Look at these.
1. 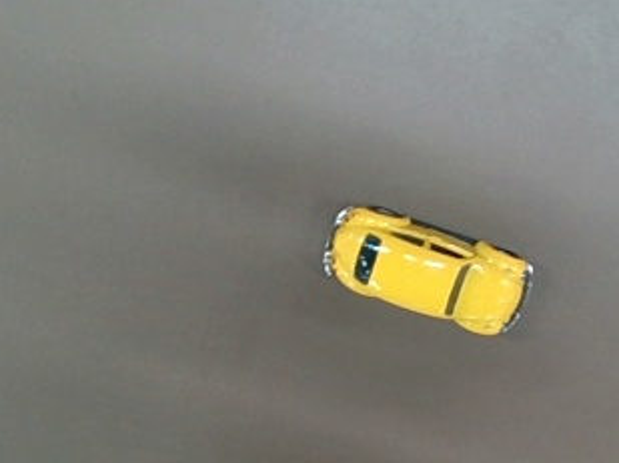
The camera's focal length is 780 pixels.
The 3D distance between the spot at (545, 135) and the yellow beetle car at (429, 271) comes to 9.6 centimetres.
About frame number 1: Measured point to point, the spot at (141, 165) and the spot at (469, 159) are 17.8 centimetres apart.
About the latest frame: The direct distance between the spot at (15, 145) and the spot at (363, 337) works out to 21.7 centimetres.
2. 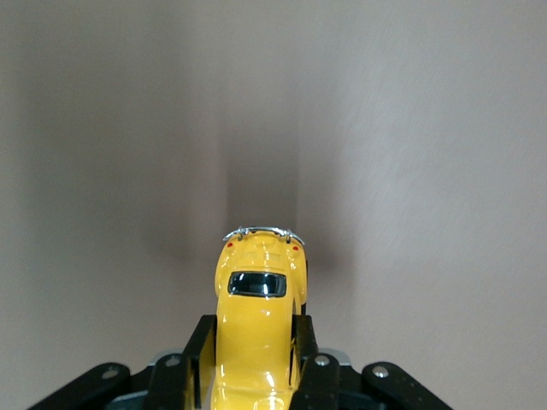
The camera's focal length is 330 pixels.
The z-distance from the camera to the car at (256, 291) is 14.8 centimetres.
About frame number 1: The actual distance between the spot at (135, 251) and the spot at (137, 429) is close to 11.1 centimetres.
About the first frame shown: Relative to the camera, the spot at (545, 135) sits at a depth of 40.2 centimetres.
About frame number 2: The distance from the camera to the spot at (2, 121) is 23.4 centimetres.
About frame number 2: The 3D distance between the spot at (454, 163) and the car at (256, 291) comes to 14.1 centimetres.
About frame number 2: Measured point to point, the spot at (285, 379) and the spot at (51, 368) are 21.0 centimetres apart.
